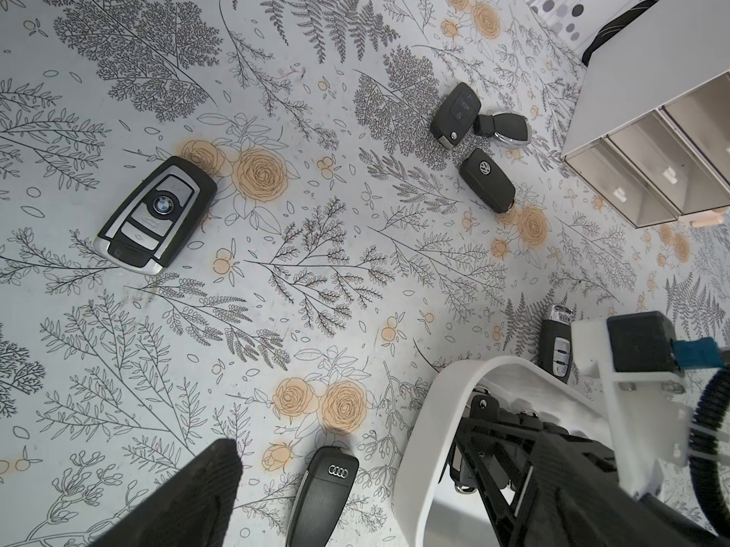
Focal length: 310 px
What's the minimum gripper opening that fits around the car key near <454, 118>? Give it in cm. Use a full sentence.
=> From the image, the width of the car key near <454, 118> is estimated at 3.5 centimetres.
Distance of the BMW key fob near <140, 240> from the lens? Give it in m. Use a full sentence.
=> Looking through the camera, the BMW key fob near <140, 240> is about 0.192 metres away.
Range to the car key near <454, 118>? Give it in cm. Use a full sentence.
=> The z-distance from the camera to the car key near <454, 118> is 29.1 centimetres.
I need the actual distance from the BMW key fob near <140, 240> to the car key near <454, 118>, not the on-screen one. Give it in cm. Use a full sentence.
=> The BMW key fob near <140, 240> and the car key near <454, 118> sit about 26.8 centimetres from each other.
